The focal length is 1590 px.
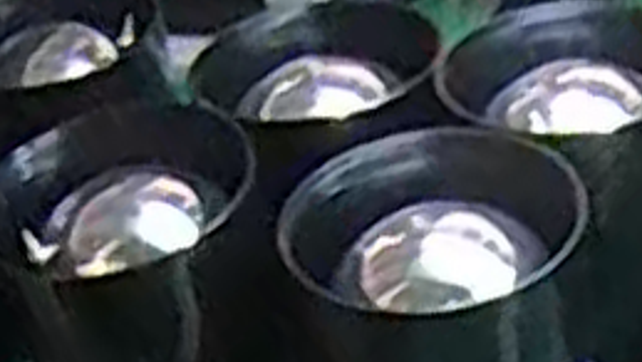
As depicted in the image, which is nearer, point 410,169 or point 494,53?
point 410,169

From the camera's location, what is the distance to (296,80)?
0.83 m

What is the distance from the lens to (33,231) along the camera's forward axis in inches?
28.73

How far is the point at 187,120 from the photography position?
2.632 feet

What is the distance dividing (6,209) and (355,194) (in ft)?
0.59

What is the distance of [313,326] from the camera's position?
0.76m

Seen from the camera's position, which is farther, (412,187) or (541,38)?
(541,38)

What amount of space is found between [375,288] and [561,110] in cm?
15.5

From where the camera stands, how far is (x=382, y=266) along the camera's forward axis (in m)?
0.68

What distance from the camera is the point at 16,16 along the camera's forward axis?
0.94 metres

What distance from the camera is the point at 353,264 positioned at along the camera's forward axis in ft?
2.23

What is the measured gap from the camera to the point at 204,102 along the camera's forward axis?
0.81 meters

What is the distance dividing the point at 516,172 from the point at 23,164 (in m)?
0.24

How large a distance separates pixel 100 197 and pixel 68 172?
0.164 ft

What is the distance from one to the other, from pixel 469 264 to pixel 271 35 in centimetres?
21.1

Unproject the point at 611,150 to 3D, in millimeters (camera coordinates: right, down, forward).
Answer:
(132, -14, 718)

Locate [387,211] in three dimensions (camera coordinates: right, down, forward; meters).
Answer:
(0.030, 0.014, 0.712)

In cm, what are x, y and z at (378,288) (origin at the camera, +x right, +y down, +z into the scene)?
(2.5, 4.6, 68.2)

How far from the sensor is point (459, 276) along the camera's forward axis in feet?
2.28

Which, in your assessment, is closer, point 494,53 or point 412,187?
point 412,187

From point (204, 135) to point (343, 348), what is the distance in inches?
5.43
